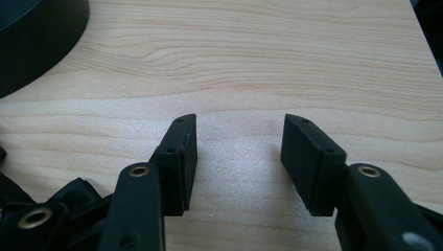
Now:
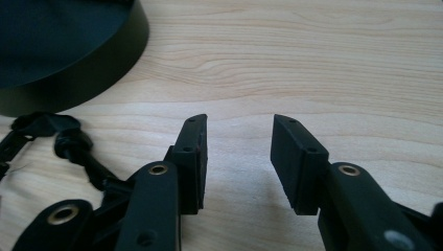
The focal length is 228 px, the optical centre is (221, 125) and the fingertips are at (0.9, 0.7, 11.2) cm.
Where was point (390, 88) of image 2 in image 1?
[358, 80]
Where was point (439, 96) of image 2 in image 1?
[407, 89]
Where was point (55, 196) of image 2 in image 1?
out of view
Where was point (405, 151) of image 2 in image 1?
[376, 149]
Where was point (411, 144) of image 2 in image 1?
[381, 142]
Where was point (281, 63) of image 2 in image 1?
[243, 51]
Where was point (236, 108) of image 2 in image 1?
[192, 104]
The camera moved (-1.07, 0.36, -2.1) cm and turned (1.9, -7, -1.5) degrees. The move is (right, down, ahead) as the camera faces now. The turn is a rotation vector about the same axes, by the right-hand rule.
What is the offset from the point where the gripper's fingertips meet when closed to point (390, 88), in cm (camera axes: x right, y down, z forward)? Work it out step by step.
In image 1: (358, 80)
Lens distortion: small
Without the rotation = (358, 80) rotated by (-1.9, 7, 1.5) degrees = (399, 88)
Parallax in x = 399 - 390 = 9 px, too small to triangulate
Depth by eye ≈ 14.6 cm
Right of the camera ≈ 11.0 cm
Down from the camera ≈ -2.4 cm
Offset = (right, down, depth) - fingertips = (11.0, -2.4, 14.6) - (0.9, 0.7, 11.2) = (10.1, -3.1, 3.4) cm
Between the fingers? no
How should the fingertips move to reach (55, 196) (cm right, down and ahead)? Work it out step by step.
In image 1: out of view, so can't triangulate
Depth by eye ≈ 12.8 cm
Right of the camera = (x - centre x) * depth / focal length = (55 - 221) * 12.8 / 228 = -9.3 cm
Down from the camera = (y - centre y) * depth / focal length = (196 - 125) * 12.8 / 228 = 4.0 cm
Offset = (right, down, depth) - fingertips = (-9.3, 4.0, 12.8) - (0.9, 0.7, 11.2) = (-10.2, 3.3, 1.6) cm
Between the fingers? no
